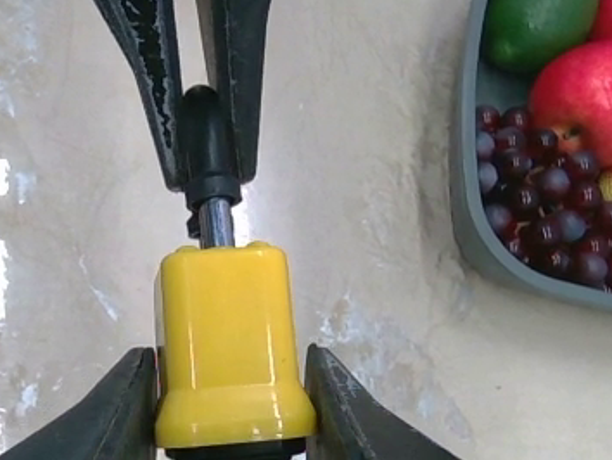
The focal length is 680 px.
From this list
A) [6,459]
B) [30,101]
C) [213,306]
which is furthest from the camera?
[30,101]

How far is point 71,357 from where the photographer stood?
385 millimetres

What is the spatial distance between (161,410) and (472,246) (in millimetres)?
334

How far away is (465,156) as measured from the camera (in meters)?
0.41

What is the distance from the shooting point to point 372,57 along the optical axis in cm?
49.2

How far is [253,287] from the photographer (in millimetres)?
119

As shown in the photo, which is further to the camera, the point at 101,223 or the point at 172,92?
the point at 101,223

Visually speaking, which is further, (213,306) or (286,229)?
(286,229)

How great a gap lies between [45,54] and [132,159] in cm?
9.3

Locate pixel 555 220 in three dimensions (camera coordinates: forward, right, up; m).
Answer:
(0.418, 0.147, 0.005)

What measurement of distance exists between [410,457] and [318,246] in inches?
13.87

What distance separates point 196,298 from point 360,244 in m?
0.33

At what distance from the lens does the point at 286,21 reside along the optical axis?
1.596ft

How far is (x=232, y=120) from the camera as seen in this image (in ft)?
0.45

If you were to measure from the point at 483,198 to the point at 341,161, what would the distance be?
0.308 feet

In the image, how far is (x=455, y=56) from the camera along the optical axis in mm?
507

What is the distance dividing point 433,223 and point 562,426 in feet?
0.50

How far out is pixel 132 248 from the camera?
16.25 inches

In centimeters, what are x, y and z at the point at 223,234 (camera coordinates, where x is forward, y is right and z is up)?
(12.8, -1.6, -0.1)

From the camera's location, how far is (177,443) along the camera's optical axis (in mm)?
108

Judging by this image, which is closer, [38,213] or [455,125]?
[38,213]

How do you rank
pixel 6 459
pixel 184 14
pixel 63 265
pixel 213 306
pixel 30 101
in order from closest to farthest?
pixel 6 459, pixel 213 306, pixel 63 265, pixel 30 101, pixel 184 14

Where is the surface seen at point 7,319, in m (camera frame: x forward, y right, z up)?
(0.384, -0.176, -0.052)
